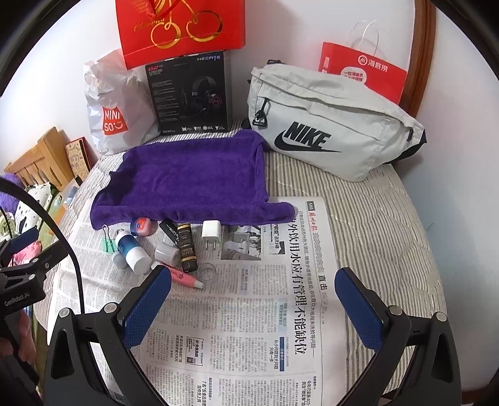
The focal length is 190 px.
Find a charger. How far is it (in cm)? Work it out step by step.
Position in the image: (212, 227)
Edges: (201, 234), (221, 234)
Size in pixels = 221 - 201 = 20 px
Physical size ≈ 3.0 cm
Distance from the camera = focal length · physical size / size in pixels = 190 · 3.0 / 20 = 28.5 cm
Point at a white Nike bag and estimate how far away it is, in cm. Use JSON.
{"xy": [324, 120], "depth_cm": 32.8}
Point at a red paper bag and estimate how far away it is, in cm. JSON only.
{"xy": [382, 76], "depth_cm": 31.9}
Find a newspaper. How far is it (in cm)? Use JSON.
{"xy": [260, 336], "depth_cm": 20.8}
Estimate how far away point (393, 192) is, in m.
0.374
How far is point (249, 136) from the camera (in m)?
0.413
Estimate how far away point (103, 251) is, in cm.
27.5
